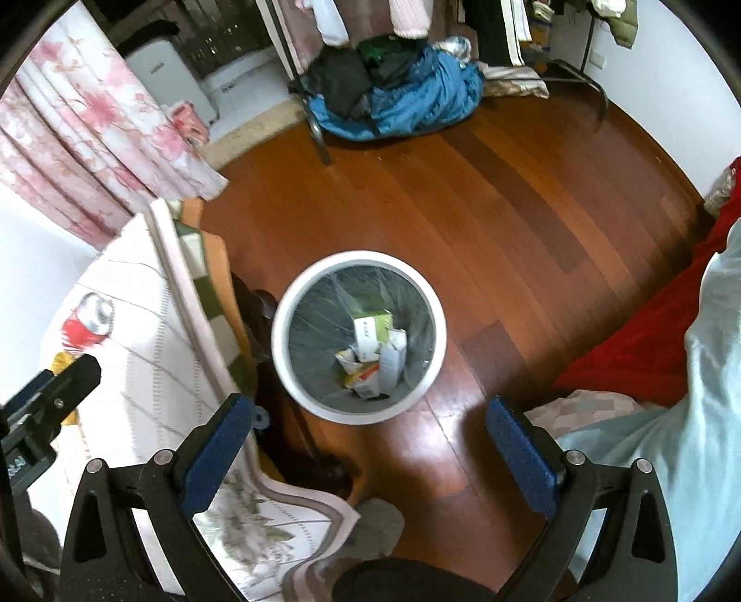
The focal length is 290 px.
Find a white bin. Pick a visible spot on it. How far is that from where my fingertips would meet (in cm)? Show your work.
Where the fingertips would meet: at (370, 392), depth ≈ 12.9 cm
White bin: at (283, 352), depth ≈ 41.1 cm
Forward = object depth − fingertip depth = 41.1 − 12.9 = 28.2 cm
Right of the fingertips ≈ -12.8 cm
Down from the fingertips ≈ 2.1 cm
Total distance = √(forward² + right² + down²) = √(28.2² + (-12.8)² + 2.1²) = 31.0 cm
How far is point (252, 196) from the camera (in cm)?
90.1
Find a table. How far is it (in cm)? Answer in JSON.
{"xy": [153, 371], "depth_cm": 24.8}
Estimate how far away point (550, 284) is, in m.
0.627
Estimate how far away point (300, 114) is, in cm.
102.4
